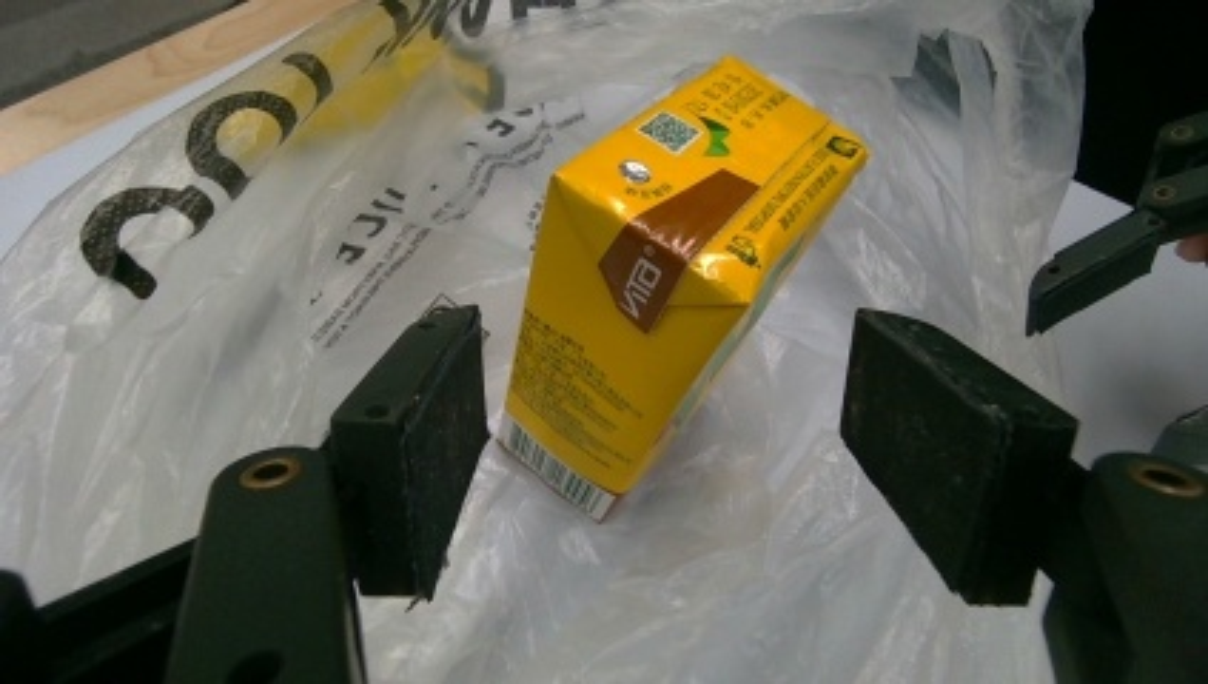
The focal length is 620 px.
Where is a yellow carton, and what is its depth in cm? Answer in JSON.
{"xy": [690, 203], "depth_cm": 10.7}
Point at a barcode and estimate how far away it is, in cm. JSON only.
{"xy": [585, 494], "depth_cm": 17.2}
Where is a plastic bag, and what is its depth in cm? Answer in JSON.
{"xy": [223, 220], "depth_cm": 12.7}
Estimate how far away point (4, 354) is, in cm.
10.1
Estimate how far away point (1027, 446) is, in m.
0.068
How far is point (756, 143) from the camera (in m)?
0.120
